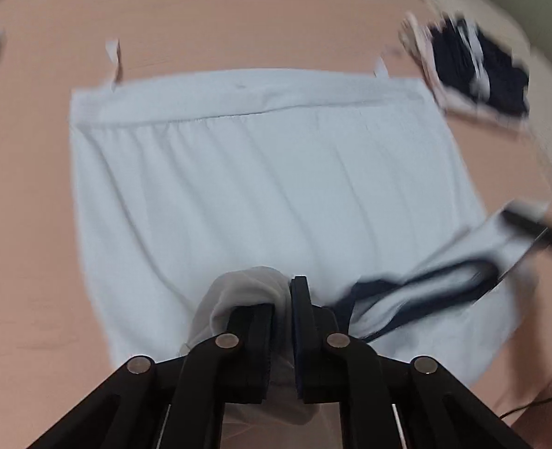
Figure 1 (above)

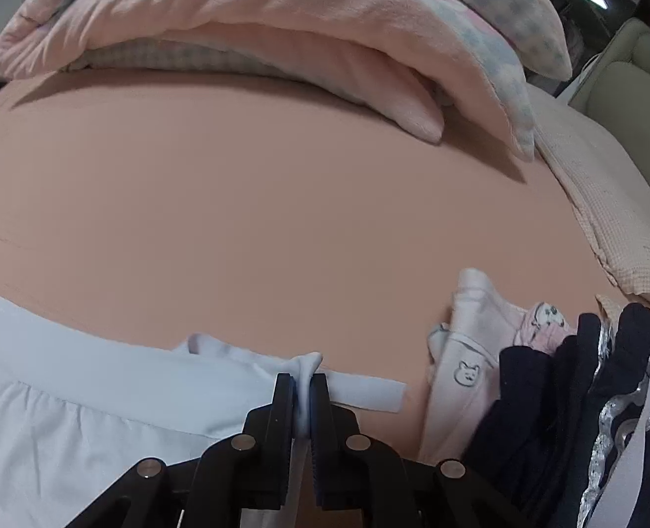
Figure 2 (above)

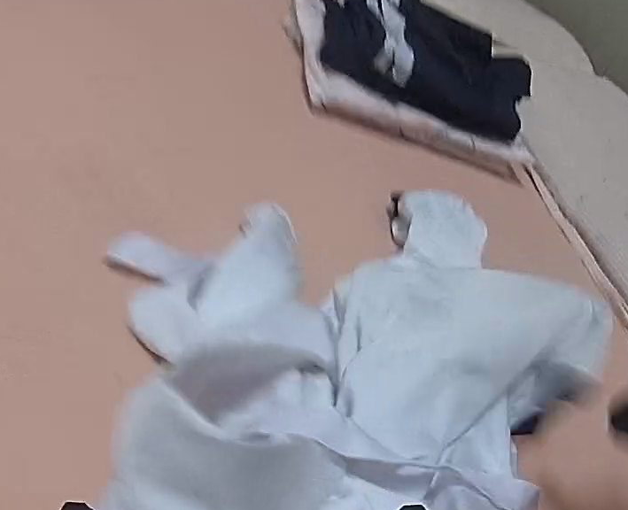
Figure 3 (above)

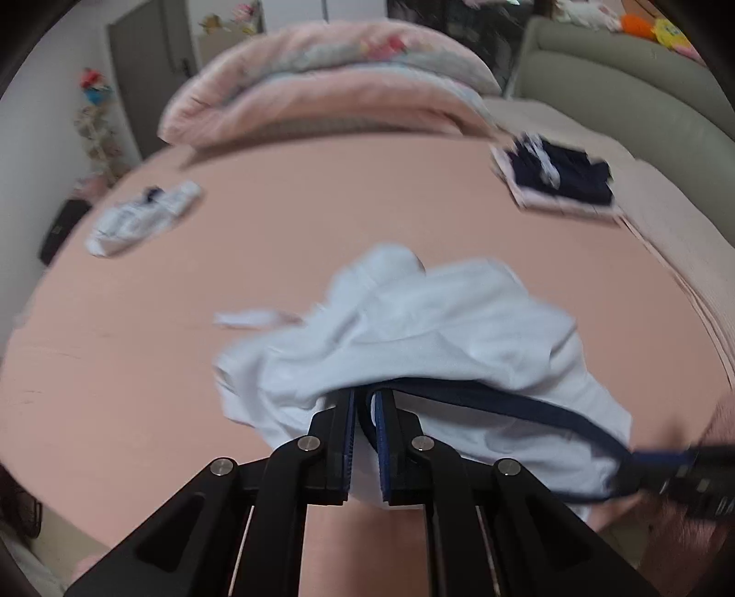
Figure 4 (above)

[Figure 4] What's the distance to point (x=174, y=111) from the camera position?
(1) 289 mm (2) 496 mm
2
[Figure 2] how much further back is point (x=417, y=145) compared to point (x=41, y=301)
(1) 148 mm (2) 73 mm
1
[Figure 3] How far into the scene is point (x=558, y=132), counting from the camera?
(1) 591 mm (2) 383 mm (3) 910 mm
1
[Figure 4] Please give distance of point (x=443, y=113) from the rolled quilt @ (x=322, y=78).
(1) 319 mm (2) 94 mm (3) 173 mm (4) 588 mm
1
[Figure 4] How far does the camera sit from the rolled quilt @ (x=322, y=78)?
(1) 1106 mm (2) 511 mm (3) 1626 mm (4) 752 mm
2
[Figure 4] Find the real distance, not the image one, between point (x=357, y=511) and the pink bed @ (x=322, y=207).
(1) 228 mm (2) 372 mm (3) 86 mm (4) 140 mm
2
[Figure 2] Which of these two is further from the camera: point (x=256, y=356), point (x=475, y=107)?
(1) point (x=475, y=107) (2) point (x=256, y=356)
1
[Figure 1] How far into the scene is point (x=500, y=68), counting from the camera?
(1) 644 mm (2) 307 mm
2
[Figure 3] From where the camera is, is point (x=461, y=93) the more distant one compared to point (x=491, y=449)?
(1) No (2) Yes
2
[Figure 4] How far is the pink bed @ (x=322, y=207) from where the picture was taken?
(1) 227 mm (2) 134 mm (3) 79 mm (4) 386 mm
4
